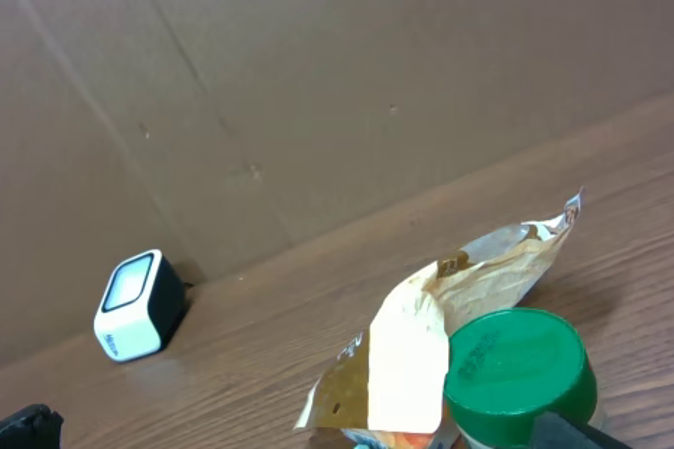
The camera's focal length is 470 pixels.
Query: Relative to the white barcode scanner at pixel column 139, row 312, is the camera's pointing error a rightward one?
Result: Yes.
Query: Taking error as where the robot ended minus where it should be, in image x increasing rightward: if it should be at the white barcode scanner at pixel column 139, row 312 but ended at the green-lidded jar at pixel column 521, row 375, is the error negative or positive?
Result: Positive.
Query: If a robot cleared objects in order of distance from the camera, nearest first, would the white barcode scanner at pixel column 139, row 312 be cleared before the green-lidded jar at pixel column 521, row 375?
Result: No.
